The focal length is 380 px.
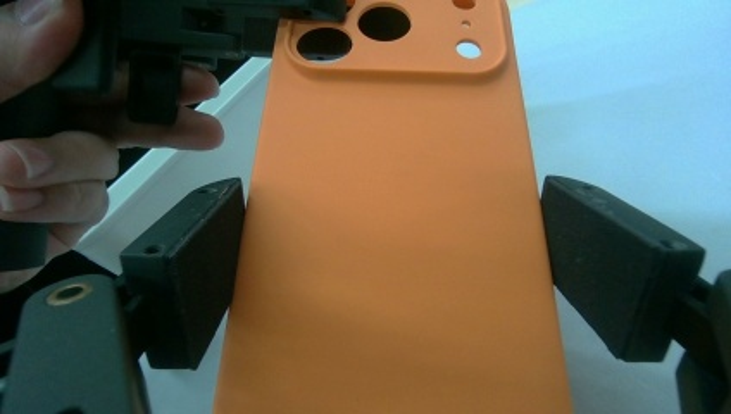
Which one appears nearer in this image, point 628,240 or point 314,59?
point 628,240

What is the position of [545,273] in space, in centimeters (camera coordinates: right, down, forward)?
(3.8, 1.4, 7.9)

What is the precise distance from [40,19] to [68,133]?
34 millimetres

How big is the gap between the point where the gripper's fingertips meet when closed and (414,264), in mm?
34

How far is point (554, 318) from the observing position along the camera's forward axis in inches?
2.98

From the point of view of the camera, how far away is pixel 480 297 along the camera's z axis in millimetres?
77

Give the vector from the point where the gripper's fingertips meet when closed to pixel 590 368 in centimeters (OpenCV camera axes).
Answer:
(6.1, 4.1, 0.3)

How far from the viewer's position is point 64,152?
0.392 feet

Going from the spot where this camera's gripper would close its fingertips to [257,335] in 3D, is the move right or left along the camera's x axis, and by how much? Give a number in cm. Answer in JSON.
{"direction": "left", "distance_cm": 3.1}

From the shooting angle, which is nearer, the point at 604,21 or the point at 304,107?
the point at 304,107

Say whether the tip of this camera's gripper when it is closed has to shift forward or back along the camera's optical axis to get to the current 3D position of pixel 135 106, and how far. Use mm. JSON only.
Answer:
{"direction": "forward", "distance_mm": 24}

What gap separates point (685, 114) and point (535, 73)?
105 mm

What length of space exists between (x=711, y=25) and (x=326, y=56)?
0.206m

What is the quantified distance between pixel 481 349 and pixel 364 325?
0.024m

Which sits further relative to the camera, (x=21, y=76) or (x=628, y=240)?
(x=21, y=76)

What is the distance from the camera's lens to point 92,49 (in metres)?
0.119

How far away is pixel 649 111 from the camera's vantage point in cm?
17.2

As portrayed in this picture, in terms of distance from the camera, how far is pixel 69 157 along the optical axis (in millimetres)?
121

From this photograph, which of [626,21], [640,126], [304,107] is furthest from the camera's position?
[626,21]

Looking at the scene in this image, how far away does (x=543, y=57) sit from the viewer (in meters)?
0.256

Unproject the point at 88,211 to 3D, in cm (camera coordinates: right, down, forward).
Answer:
(-10.2, 0.1, 13.7)

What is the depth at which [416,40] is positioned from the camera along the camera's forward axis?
4.00 inches

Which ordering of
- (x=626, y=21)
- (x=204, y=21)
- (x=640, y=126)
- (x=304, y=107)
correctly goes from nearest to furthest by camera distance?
1. (x=304, y=107)
2. (x=204, y=21)
3. (x=640, y=126)
4. (x=626, y=21)

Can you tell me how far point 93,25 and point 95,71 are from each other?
1.7 centimetres

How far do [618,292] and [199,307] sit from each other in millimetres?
75

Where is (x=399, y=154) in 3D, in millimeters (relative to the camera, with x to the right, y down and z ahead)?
(8, -13, 89)

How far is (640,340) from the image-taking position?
0.211 ft
